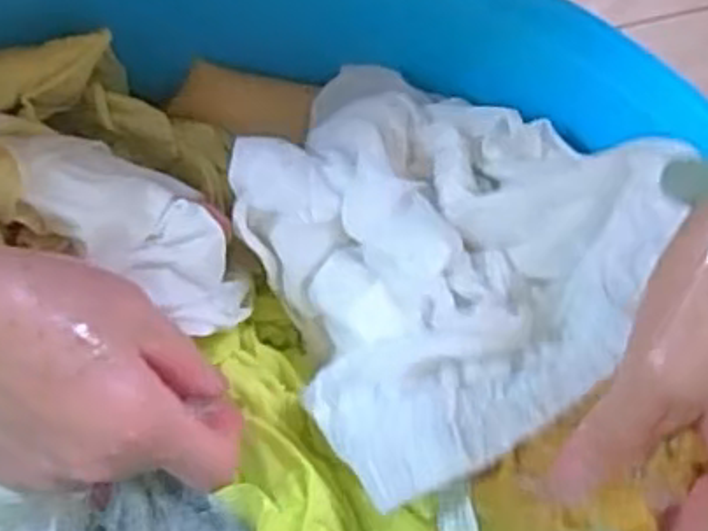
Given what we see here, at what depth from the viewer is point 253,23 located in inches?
18.59

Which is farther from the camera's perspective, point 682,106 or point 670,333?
point 682,106

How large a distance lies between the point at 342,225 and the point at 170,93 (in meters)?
0.125

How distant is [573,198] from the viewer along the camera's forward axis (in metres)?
0.392

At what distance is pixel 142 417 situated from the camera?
0.347 meters

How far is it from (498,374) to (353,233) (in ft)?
0.266

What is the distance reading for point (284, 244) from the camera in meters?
0.421

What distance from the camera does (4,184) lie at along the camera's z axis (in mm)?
374

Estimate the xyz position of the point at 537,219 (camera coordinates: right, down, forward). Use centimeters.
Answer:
(7.0, -1.7, 39.7)

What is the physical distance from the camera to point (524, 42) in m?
0.449

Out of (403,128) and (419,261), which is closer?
(419,261)

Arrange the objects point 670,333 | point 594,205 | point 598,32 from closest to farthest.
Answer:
1. point 670,333
2. point 594,205
3. point 598,32

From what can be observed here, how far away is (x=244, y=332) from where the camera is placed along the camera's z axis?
0.434 meters

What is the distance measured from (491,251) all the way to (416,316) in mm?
38

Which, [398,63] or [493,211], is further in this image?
[398,63]

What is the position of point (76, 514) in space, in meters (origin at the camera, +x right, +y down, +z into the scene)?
(-0.114, 0.102, 0.412)

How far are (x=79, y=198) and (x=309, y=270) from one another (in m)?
0.097

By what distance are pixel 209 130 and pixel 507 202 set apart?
0.506 feet

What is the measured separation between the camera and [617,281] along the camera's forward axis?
372mm

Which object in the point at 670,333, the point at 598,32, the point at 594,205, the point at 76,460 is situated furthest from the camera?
the point at 598,32

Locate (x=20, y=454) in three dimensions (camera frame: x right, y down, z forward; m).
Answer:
(-0.117, 0.066, 0.351)

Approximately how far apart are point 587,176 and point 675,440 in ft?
0.402

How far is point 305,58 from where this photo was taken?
48.0 cm
